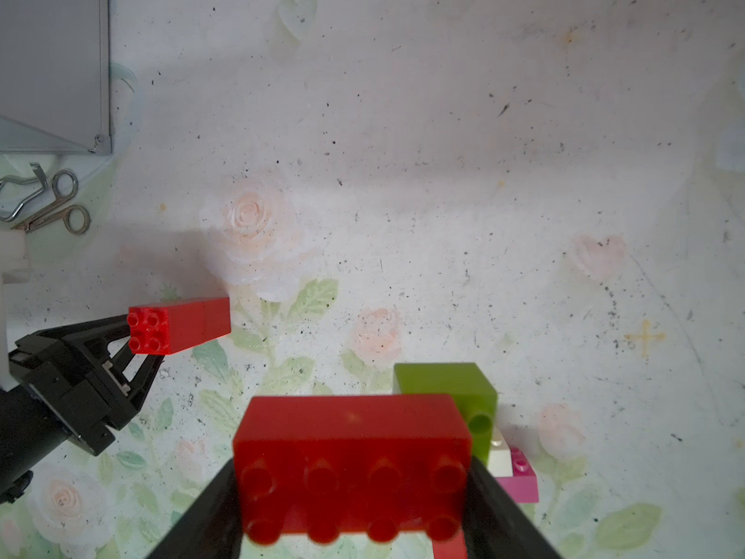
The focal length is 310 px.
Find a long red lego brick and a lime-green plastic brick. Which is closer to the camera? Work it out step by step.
Long red lego brick: at (344, 462), depth ≈ 8.3 cm
Lime-green plastic brick: at (456, 379), depth ≈ 11.3 cm
Depths: 8.3 < 11.3
Answer: long red lego brick
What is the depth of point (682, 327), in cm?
22.6
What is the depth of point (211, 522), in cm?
7.0
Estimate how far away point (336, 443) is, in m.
0.08
